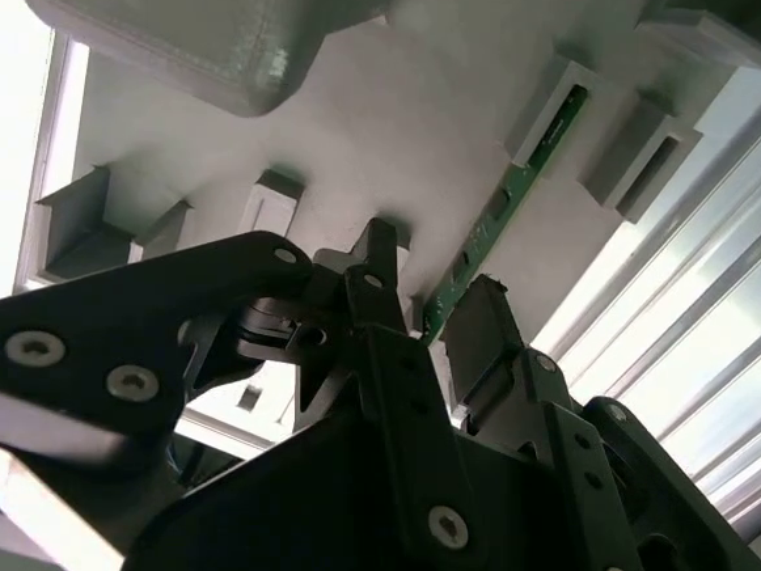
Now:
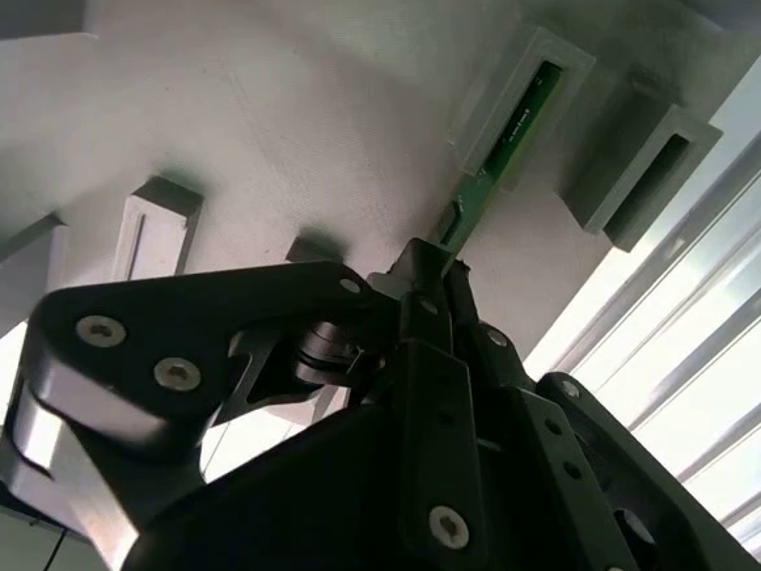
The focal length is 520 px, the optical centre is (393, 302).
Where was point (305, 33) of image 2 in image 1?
[394, 62]
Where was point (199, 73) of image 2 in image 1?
[311, 91]
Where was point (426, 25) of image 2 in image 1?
[484, 56]
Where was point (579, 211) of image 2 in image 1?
[597, 194]
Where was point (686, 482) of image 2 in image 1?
[682, 425]
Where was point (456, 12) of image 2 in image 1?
[507, 47]
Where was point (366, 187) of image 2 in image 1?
[432, 178]
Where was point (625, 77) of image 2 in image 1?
[631, 94]
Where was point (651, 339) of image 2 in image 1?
[652, 301]
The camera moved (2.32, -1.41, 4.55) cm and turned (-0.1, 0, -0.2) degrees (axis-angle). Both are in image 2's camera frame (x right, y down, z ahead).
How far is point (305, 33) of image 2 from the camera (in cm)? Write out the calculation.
In image 1: (394, 62)
Lens distortion: small
Without the rotation = (394, 62) rotated by (0.1, 0, 0.2) degrees = (395, 61)
Shift in x = 395 − 305 = 90 px
Pixels from centre = 395 − 393 = 2 px
Depth = (focal length × move right − pixels from centre × move ahead) / shift = (520 × 2.32 − 2 × 4.55) / 90 = (1206.4 − 9.1) / 90 = 1197.3 / 90 = 13.3 cm
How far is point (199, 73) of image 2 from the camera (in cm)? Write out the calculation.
In image 1: (311, 91)
Lens distortion: small
Without the rotation = (311, 91) rotated by (0.1, 0, 0.2) degrees = (312, 90)
Shift in x = 312 − 199 = 113 px
Pixels from centre = 312 − 393 = -81 px
Depth = (focal length × move right − pixels from centre × move ahead) / shift = (520 × 2.32 − (-81) × 4.55) / 113 = (1206.4 − (-368.55)) / 113 = 1574.95 / 113 = 13.9 cm
